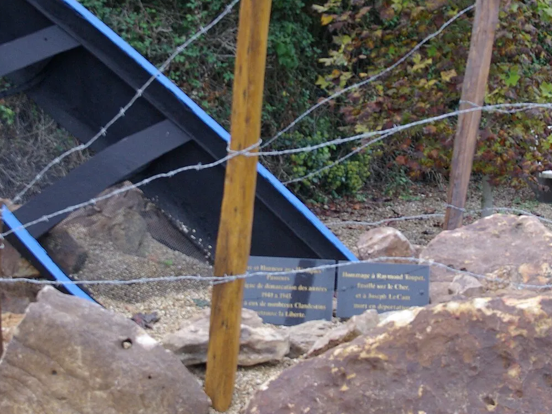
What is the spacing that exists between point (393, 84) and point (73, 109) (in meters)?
2.02

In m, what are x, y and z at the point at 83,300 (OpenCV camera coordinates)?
(-0.68, 0.33, 3.09)

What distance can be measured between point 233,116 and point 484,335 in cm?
111

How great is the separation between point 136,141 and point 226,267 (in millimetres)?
1629

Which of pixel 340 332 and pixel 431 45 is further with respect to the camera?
pixel 431 45

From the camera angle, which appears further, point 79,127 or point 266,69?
point 266,69

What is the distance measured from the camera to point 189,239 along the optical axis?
15.7 ft

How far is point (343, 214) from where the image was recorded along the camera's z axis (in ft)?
25.5

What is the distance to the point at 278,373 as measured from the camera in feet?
10.3

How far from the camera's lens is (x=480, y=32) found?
4571mm

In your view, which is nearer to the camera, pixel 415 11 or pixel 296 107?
pixel 415 11

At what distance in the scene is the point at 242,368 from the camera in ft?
11.7

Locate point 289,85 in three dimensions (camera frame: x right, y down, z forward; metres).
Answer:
(0.12, -1.06, 7.53)

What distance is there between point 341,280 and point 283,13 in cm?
397

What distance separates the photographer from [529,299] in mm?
2961

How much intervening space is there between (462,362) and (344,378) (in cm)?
39

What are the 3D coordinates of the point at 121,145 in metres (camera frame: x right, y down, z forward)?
(-0.79, -0.32, 4.44)

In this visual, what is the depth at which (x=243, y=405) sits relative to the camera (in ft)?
10.6

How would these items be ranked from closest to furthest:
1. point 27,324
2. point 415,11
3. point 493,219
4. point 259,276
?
point 27,324, point 259,276, point 493,219, point 415,11

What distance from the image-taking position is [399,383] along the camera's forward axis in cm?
289

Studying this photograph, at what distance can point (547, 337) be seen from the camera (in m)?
2.84

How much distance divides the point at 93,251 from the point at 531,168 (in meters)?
2.83

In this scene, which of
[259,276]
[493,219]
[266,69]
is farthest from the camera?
[266,69]
